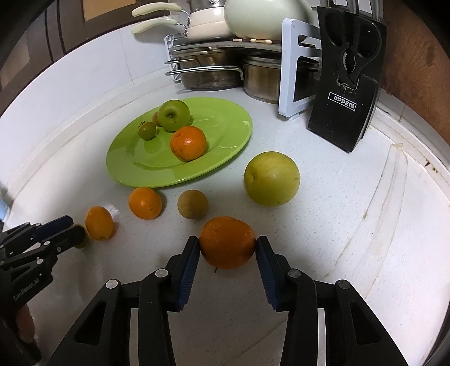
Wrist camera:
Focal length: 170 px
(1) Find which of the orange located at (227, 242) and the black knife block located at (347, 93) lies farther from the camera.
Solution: black knife block
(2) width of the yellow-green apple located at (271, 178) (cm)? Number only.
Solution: 5.1
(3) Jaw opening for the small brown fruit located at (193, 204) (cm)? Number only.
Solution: 2.9
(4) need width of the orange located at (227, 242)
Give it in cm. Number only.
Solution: 3.8
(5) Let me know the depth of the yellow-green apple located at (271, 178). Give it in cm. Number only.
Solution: 13.4
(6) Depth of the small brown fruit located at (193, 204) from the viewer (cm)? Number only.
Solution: 14.7
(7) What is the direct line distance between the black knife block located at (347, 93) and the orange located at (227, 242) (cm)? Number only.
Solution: 23.2
